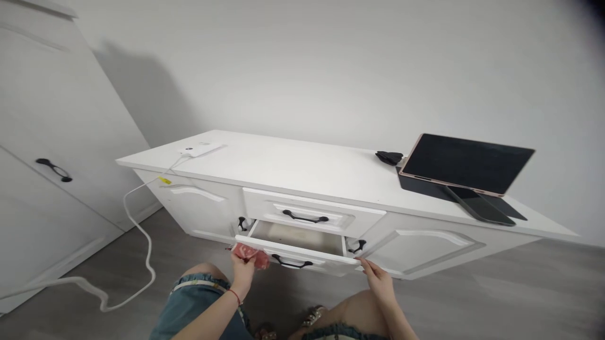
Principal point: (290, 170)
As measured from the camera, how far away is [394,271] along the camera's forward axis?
2.190 ft

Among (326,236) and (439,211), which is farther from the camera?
(326,236)

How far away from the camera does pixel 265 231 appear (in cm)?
63.7

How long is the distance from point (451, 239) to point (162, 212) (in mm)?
1584

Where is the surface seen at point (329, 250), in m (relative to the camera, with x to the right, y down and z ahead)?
(0.162, 0.440, 0.610)

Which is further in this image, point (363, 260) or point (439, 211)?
point (363, 260)

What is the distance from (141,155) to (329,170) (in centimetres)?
61.8

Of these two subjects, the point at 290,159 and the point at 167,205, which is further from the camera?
the point at 167,205

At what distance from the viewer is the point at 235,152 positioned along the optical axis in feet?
1.903

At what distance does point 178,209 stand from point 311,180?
2.117 ft

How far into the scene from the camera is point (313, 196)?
38.4cm

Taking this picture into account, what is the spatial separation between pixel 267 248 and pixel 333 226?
0.783 ft

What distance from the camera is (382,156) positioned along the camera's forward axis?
0.617 meters

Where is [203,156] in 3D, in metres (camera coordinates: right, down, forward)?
(-0.297, -0.063, 0.503)

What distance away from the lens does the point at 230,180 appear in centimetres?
40.8

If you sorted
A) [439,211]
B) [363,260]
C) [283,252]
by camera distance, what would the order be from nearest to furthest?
[439,211] → [363,260] → [283,252]

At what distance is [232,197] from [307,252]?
1.087 feet

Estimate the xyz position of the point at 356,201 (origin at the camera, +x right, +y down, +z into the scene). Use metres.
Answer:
(0.167, 0.105, 0.373)

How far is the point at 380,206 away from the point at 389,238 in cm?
25.1

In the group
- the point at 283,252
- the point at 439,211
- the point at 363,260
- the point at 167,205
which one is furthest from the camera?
the point at 167,205

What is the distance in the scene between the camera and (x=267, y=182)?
402 mm

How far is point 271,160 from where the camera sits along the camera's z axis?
0.539 m

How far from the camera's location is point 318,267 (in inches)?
20.13
